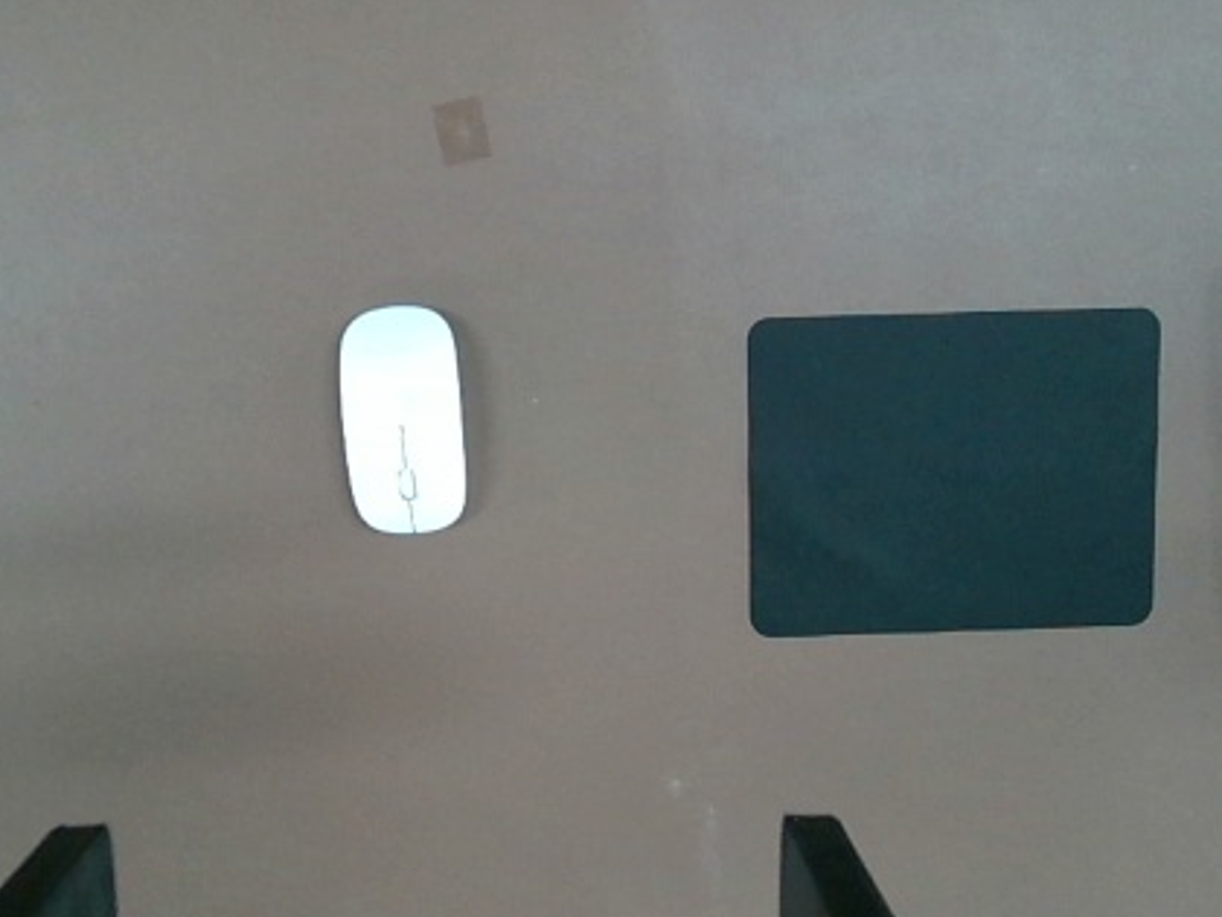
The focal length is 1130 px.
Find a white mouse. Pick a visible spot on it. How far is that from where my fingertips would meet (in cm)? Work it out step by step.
Where the fingertips would meet: pixel (453, 840), depth ≈ 16.4 cm
White mouse: pixel (402, 394), depth ≈ 55.3 cm
Forward = object depth - fingertip depth = 55.3 - 16.4 = 38.9 cm
Right of the fingertips ≈ -4.9 cm
Down from the fingertips ≈ -7.2 cm
Total distance = √(forward² + right² + down²) = √(38.9² + (-4.9)² + (-7.2)²) = 39.9 cm
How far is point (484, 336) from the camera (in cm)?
55.8
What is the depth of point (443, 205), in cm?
55.1
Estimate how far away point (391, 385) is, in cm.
55.3
